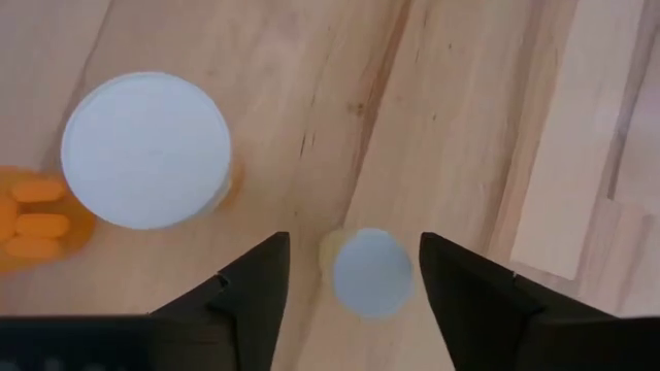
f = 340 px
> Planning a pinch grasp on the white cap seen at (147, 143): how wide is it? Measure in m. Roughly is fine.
The white cap seen at (147, 143): about 0.04 m.
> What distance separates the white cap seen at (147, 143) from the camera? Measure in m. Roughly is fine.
It's about 0.09 m away.
